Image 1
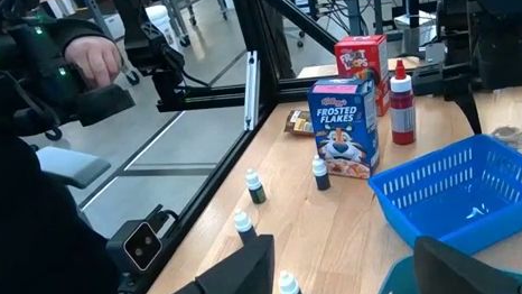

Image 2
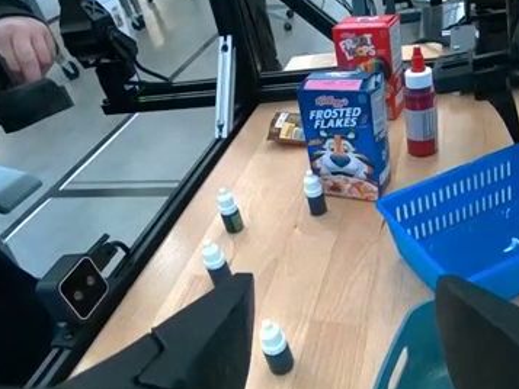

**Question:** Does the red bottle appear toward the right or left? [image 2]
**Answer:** right

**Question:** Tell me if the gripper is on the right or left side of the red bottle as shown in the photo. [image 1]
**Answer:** left

